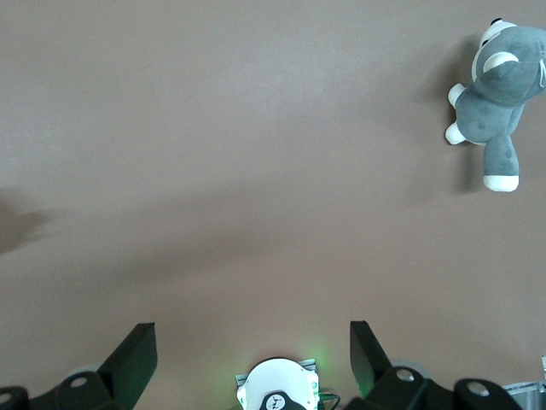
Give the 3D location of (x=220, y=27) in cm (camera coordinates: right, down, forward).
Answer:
(-9.4, -30.9, 56.8)

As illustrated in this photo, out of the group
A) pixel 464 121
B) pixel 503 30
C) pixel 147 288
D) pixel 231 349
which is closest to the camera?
pixel 503 30

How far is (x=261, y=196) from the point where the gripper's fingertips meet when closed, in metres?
0.486

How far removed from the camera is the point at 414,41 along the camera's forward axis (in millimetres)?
590

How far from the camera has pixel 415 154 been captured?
0.640 m

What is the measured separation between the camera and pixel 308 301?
0.705 metres

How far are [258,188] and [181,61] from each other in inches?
10.45

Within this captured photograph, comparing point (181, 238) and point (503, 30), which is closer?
point (503, 30)

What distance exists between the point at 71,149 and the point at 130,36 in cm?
23.0

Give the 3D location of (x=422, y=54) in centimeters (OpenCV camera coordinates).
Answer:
(26.9, -27.7, 59.6)

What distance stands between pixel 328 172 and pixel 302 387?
457 mm

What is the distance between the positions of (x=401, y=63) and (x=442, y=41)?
3.24 inches

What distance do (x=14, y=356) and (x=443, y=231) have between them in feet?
3.082

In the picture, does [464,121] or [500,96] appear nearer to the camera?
[500,96]

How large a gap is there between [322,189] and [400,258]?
22.8 cm

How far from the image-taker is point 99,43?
1.850ft

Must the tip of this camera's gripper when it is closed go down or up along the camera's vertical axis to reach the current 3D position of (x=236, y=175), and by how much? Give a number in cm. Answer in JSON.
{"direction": "up", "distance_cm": 11.8}

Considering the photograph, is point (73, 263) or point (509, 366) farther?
point (509, 366)

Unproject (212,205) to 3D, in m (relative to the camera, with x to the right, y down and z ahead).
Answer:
(-0.121, -0.002, 0.643)

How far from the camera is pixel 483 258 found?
2.304 ft

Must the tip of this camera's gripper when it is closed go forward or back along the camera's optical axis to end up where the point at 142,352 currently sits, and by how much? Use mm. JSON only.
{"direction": "back", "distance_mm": 31}

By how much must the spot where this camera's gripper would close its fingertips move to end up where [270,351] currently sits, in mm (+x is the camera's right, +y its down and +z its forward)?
(0, 262, 566)

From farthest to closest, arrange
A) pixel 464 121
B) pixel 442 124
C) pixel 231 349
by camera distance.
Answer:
1. pixel 231 349
2. pixel 442 124
3. pixel 464 121

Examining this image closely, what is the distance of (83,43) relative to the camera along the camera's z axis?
1.846ft

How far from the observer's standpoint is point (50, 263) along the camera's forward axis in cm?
65.2

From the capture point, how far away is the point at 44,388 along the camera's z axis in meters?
0.718

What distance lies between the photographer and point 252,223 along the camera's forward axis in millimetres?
656
